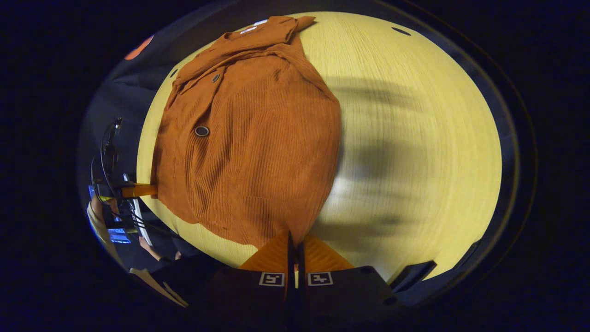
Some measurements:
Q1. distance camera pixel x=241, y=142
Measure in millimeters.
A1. 159 mm

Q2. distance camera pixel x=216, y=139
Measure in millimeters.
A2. 161 mm

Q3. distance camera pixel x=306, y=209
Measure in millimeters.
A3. 132 mm

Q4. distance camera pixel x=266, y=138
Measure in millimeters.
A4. 153 mm

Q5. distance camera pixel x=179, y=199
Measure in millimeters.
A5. 195 mm

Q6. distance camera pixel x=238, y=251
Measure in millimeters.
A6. 165 mm

